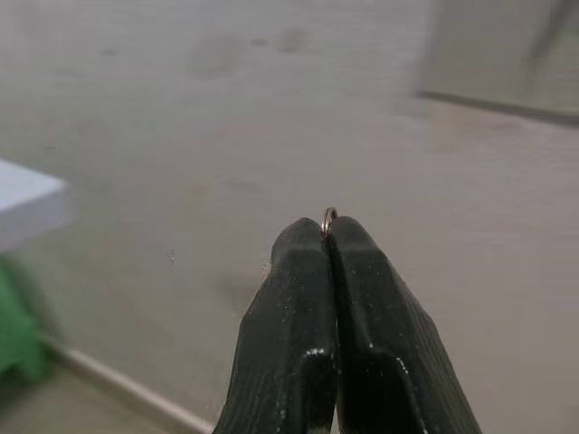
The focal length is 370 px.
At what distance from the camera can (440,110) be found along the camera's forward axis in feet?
1.22

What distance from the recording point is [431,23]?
0.34 meters

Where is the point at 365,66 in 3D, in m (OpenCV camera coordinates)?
(0.083, -0.154, 0.390)

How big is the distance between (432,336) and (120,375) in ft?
3.59

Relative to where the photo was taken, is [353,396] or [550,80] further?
[550,80]

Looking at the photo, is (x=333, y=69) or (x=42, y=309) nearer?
(x=333, y=69)

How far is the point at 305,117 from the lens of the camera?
447 mm

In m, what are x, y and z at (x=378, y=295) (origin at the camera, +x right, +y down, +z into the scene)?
(0.016, 0.015, 0.065)

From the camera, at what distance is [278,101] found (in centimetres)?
45.6

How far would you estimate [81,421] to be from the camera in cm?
91.3

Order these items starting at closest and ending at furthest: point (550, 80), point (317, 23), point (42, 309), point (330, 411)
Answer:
1. point (330, 411)
2. point (550, 80)
3. point (317, 23)
4. point (42, 309)

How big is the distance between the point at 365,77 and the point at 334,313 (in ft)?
1.23

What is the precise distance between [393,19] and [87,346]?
107.2cm

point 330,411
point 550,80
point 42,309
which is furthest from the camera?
point 42,309

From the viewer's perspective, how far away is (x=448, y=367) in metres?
0.06

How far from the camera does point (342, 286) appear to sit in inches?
2.71

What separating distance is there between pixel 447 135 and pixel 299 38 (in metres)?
0.19

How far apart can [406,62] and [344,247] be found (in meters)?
0.35

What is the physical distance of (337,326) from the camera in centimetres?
6.5

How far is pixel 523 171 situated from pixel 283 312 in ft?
1.24

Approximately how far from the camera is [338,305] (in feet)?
0.22

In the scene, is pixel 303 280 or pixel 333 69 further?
pixel 333 69

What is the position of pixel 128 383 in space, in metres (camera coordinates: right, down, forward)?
(-0.405, 0.443, 0.949)
